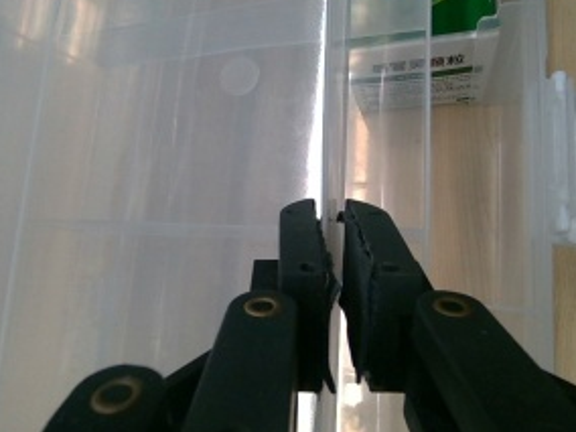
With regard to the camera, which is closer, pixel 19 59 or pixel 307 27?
pixel 307 27

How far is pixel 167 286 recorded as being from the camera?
8.31 inches

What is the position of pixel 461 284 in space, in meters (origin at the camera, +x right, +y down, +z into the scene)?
(0.105, 0.042, 0.266)

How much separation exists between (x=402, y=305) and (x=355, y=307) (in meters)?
0.013

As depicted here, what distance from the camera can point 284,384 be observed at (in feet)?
0.200

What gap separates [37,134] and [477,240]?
266 millimetres

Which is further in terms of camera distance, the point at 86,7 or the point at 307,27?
the point at 86,7

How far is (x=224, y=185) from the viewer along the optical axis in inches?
8.21

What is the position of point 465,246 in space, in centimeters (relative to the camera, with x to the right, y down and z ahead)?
(10.8, 1.9, 26.8)

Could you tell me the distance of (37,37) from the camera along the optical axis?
0.261 metres

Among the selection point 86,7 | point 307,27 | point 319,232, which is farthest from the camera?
point 86,7

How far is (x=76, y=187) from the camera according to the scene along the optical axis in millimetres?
239

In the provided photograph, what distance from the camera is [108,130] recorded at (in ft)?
0.778

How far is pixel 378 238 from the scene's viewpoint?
0.100 metres

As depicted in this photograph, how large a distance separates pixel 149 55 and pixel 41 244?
11.9 centimetres

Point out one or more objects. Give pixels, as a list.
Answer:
- thin clear wall (325, 92)

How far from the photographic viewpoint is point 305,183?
0.631 ft

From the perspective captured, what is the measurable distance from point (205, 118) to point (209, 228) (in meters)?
0.055
